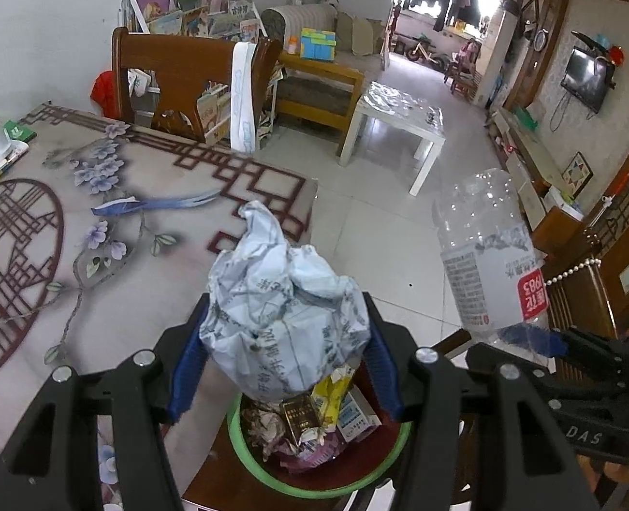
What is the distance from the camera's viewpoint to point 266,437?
1.197ft

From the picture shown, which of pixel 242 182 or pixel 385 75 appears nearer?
pixel 242 182

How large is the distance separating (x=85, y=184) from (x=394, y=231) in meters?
1.427

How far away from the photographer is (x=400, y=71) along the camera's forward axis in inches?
146.57

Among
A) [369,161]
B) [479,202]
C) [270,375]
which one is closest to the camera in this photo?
[270,375]

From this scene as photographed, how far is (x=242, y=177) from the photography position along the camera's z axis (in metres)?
0.465

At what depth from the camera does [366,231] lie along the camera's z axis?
4.960 ft

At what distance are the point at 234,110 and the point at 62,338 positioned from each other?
453 millimetres

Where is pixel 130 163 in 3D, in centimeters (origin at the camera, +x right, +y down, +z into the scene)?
(-33.0, -16.0, 44.3)

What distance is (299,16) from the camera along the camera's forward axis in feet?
5.143

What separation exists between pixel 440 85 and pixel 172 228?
4.811 metres

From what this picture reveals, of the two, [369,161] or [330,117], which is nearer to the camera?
[330,117]

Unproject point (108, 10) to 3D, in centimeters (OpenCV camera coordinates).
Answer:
(-70.0, -83.5, 57.0)

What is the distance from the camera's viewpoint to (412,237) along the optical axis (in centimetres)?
155.8

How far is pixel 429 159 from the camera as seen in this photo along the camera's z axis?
1.578m

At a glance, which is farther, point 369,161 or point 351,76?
point 369,161

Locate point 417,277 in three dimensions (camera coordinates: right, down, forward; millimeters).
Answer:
(505, 113, 1401)

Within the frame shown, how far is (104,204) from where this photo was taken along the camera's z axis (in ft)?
1.236

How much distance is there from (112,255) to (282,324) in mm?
355

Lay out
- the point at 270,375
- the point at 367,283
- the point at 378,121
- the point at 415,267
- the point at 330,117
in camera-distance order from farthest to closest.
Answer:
the point at 378,121
the point at 330,117
the point at 415,267
the point at 367,283
the point at 270,375

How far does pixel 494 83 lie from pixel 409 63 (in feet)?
5.576

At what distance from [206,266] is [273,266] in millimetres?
289

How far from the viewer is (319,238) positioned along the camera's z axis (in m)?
1.422
